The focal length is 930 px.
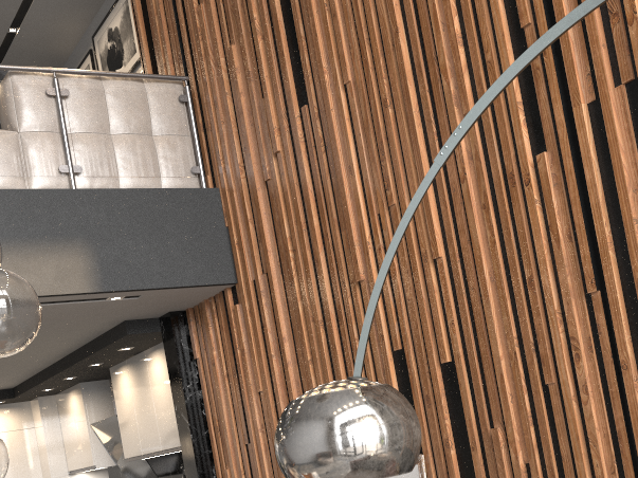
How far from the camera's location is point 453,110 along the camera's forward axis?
4033 mm

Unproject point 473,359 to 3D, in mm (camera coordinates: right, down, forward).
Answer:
(664, 512, 3963)

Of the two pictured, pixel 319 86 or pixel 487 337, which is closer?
pixel 487 337

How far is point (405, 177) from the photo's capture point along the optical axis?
4357mm

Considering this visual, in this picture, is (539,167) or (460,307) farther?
(460,307)

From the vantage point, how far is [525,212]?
372 centimetres

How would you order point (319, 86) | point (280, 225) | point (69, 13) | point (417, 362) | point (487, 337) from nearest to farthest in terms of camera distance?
point (487, 337) < point (417, 362) < point (319, 86) < point (280, 225) < point (69, 13)

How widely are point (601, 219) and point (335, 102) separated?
1.79 metres

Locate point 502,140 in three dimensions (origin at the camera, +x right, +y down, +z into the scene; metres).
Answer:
(0.72, -0.38, 3.81)

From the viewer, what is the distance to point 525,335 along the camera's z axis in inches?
146

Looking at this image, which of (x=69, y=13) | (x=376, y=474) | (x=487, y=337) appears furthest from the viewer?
(x=69, y=13)

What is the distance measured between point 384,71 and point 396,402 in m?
2.78

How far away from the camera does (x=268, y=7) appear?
5.34 metres

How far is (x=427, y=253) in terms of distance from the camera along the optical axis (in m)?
4.19

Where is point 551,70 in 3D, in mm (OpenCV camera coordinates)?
(852, -603, 3578)

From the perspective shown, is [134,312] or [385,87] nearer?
[385,87]

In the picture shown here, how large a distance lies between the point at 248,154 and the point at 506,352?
2.28 metres

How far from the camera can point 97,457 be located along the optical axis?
28.0 feet

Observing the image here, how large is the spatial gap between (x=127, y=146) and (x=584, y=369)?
3.29 meters

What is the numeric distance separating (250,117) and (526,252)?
91.5 inches

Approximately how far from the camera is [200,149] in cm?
612

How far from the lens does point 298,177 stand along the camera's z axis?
5.13 metres

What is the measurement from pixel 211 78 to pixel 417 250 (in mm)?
2195
